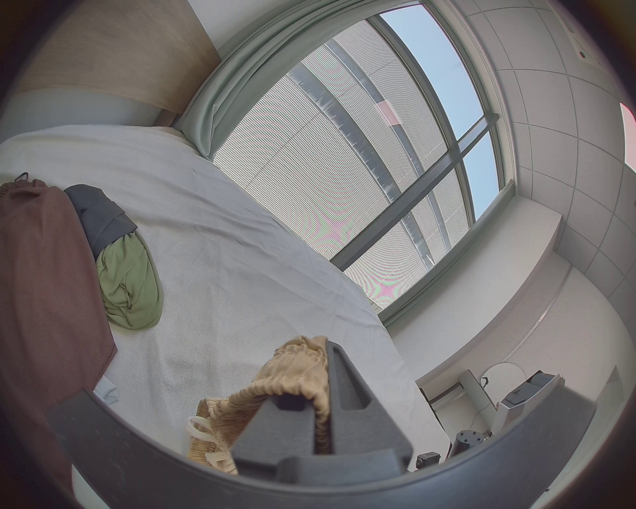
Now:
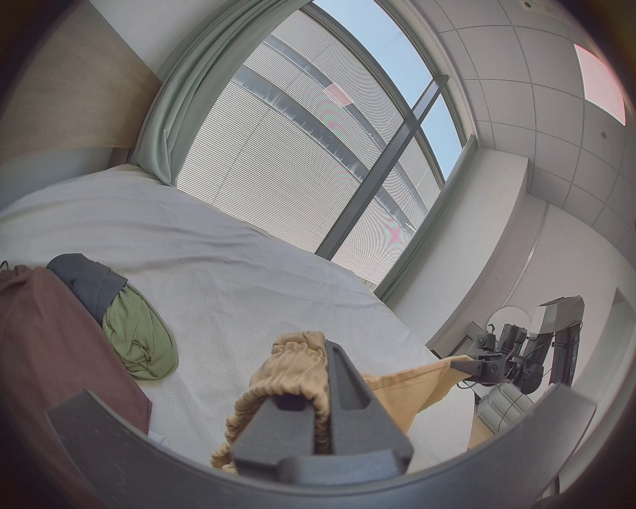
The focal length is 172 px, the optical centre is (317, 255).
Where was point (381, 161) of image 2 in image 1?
[415, 187]
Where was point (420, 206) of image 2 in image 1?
[444, 241]
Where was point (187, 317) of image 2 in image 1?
[183, 281]
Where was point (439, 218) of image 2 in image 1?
[461, 257]
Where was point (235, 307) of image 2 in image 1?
[235, 286]
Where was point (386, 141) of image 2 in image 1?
[424, 168]
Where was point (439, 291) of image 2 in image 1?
[443, 331]
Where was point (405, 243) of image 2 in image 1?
[421, 274]
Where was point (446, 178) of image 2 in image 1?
[477, 218]
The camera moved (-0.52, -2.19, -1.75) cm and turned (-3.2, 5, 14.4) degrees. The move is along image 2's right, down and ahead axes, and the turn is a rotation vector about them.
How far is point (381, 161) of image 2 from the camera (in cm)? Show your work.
In image 1: (415, 187)
Lens distortion: too large to triangulate
Estimated depth: about 142.0 cm
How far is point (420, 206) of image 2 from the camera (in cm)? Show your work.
In image 1: (444, 241)
Lens distortion: too large to triangulate
Estimated depth: about 189.1 cm
